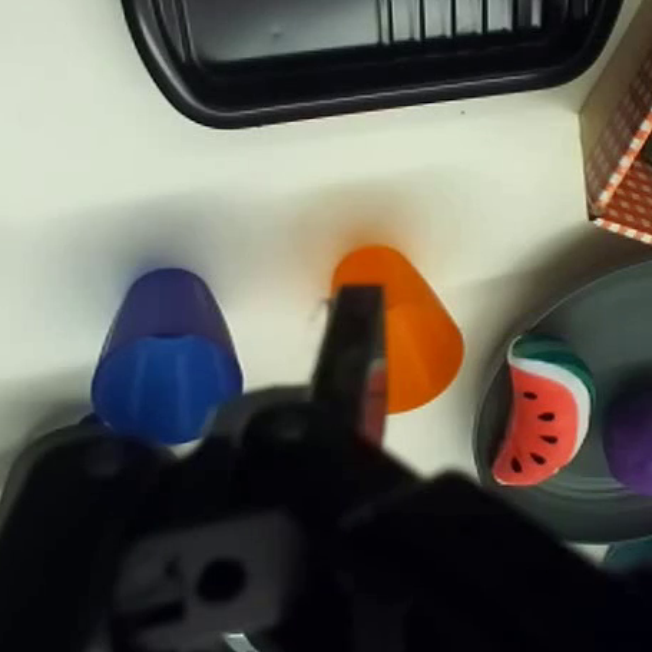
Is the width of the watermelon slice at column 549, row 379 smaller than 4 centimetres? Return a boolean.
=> False
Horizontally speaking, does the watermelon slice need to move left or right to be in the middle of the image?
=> left
